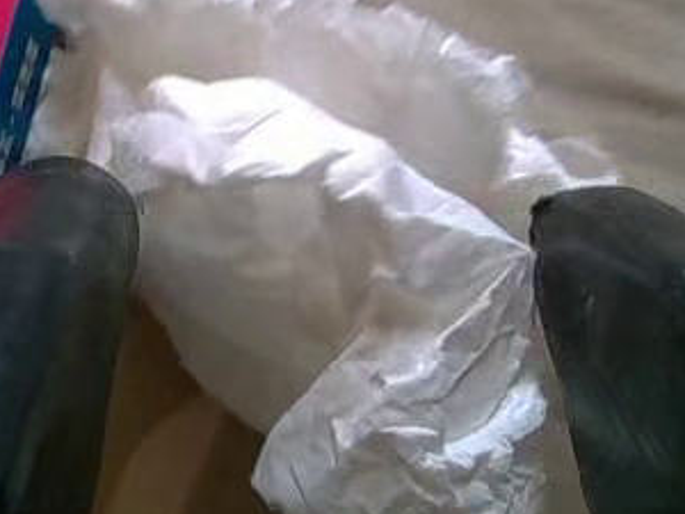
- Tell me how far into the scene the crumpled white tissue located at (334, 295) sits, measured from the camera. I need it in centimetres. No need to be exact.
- Roughly 10 cm.
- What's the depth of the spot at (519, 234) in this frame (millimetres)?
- Roughly 114 mm.
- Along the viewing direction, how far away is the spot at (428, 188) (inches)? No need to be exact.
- Roughly 4 in.
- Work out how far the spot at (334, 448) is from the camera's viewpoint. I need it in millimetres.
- Roughly 93 mm.
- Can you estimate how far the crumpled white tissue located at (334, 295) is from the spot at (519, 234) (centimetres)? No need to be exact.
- Roughly 3 cm.
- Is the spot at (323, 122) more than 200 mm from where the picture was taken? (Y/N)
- N.
